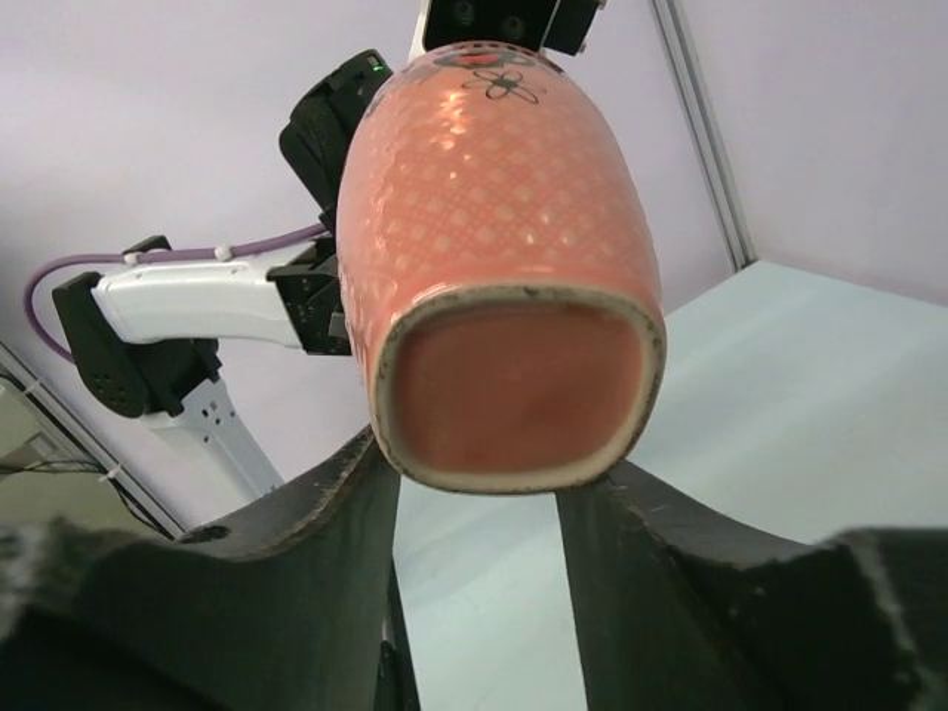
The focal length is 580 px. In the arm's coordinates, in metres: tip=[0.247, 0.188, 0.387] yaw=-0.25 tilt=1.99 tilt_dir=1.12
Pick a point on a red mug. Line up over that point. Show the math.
Red mug: pixel (498, 270)
Going straight down, the gripper lands: below the image
Offset right in the image ≈ 0.027 m
Offset up in the image ≈ -0.058 m (measured parallel to the ground, though from here the point appears above the landing spot)
Image right, in the arm's axes = (cos(yaw), sin(yaw)) = (cos(-0.25), sin(-0.25)) = (0.969, -0.247)
Image up, in the arm's axes = (-sin(yaw), cos(yaw)) = (0.247, 0.969)
Move = offset right · image right + offset up · image up = 0.027 · (0.969, -0.247) + (-0.058) · (0.247, 0.969) = (0.012, -0.063) m
New position = tip + move = (0.247, 0.188) + (0.012, -0.063) = (0.259, 0.125) m
Length of the move = √(0.012² + (-0.063)²) = 0.064 m
Lined up to begin with (within 0.02 m)? 0.064 ≥ 0.02, so no
